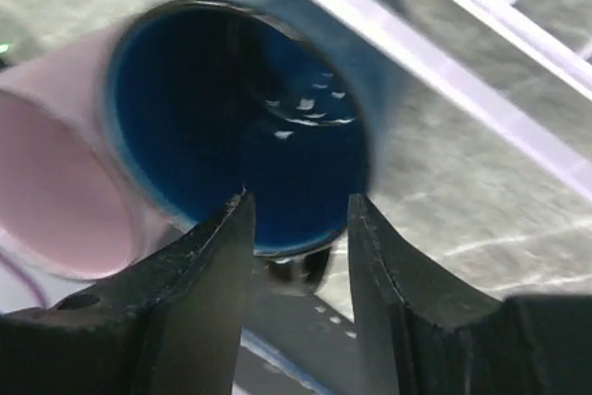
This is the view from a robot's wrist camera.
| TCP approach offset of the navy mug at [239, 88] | 8.2 cm |
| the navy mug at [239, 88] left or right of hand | Left |
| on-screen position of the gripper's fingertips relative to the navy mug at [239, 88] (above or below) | Below |
